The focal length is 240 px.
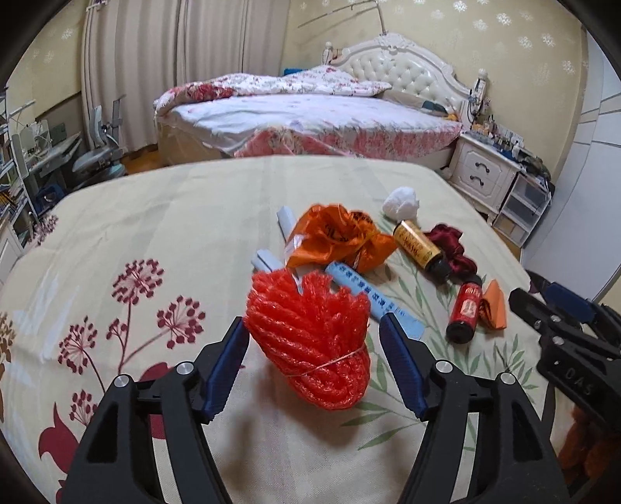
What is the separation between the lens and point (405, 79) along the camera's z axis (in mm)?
1648

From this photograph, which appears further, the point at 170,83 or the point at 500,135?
the point at 170,83

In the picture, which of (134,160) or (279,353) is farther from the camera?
(134,160)

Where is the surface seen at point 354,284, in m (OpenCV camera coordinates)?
(0.030, 0.018, 0.176)

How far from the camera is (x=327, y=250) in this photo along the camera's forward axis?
0.188 m

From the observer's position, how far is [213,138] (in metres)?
0.634

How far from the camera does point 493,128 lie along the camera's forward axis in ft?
4.353

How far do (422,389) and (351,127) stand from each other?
773mm

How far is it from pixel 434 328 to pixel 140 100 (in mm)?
2883

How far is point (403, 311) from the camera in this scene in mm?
168

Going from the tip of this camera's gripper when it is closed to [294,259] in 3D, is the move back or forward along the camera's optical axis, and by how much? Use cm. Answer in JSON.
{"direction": "forward", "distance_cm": 5.3}

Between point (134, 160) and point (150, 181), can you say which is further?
point (134, 160)

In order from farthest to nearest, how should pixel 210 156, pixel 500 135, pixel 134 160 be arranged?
pixel 134 160, pixel 500 135, pixel 210 156

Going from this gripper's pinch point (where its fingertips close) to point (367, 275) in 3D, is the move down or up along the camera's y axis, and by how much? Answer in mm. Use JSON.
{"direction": "up", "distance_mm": 22}

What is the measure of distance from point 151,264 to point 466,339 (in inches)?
10.65

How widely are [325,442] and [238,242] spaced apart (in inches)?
7.00

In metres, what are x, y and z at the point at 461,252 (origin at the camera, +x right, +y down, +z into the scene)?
(0.145, -0.007, 0.202)

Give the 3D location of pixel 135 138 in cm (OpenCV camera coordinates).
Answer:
(-191.8, -131.9, 177.1)

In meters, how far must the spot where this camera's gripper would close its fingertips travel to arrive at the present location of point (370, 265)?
0.082

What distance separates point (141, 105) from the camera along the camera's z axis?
5.182 feet

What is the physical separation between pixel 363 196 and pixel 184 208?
22.0cm

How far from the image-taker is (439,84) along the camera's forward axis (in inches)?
57.39

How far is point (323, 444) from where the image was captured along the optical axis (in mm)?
104

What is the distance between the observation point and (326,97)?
3.849 ft

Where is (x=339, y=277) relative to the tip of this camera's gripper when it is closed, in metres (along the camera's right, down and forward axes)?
(0.020, -0.022, 0.050)

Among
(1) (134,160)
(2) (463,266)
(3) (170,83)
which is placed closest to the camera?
(2) (463,266)

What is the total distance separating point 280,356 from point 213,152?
2.435 ft
